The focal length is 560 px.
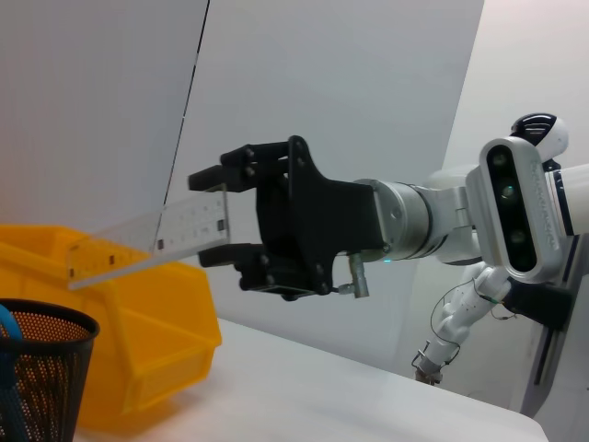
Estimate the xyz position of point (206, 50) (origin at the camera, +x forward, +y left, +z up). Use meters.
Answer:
(0.865, 0.125, 0.266)

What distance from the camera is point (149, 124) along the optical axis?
79.1cm

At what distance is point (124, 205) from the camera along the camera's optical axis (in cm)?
78.4

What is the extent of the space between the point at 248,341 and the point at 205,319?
252 millimetres

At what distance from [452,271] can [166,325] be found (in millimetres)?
2096

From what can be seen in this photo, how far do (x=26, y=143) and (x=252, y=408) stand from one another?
13.92 inches

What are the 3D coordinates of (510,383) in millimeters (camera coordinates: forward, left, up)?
(2470, -969, -700)

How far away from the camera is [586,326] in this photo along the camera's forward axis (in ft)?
6.064

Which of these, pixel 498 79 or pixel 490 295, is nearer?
pixel 490 295

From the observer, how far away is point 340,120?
2.715 ft

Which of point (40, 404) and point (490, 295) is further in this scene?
point (490, 295)

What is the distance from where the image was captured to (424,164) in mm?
805

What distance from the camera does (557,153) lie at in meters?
1.978

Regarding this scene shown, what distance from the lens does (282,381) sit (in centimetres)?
65.1

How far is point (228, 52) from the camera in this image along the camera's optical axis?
858mm

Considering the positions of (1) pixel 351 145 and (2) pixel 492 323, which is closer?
(1) pixel 351 145

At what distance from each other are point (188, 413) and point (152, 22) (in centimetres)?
49.5
